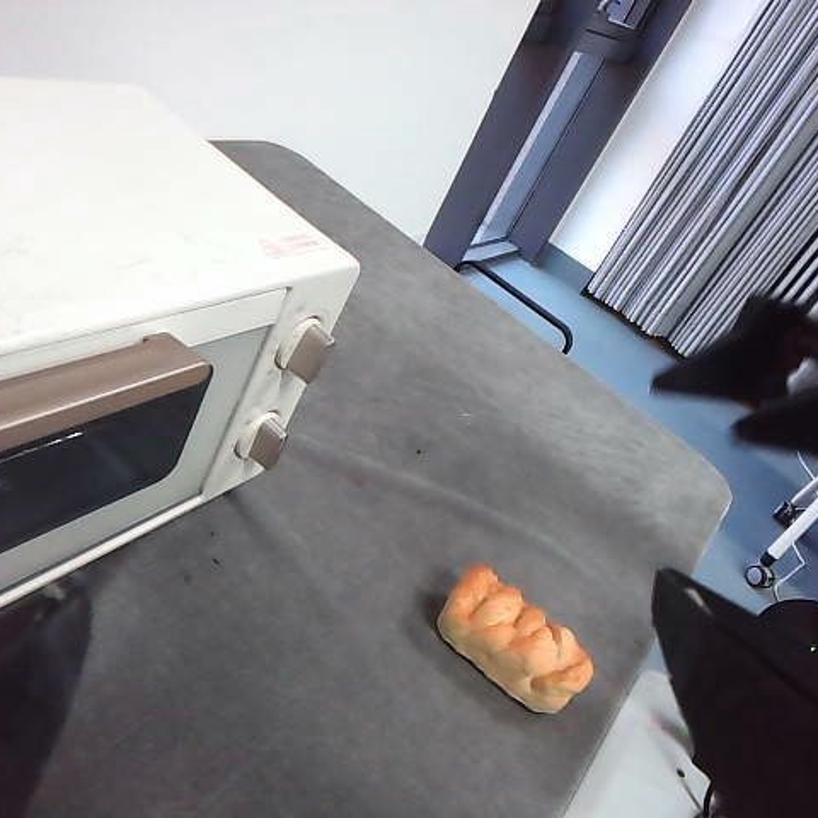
The camera sees the bread at a depth of 51.0 centimetres.
The camera sees the oven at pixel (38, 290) at a depth of 29.9 centimetres.
The planar move that aligns the end effector with the oven is 13.0 centimetres left and 0.9 centimetres up.
The lateral offset of the bread from the gripper fingertips is 9.2 centimetres right.
In the end effector frame, the vertical misalignment between the approach axis and the bread is 25.0 centimetres down.
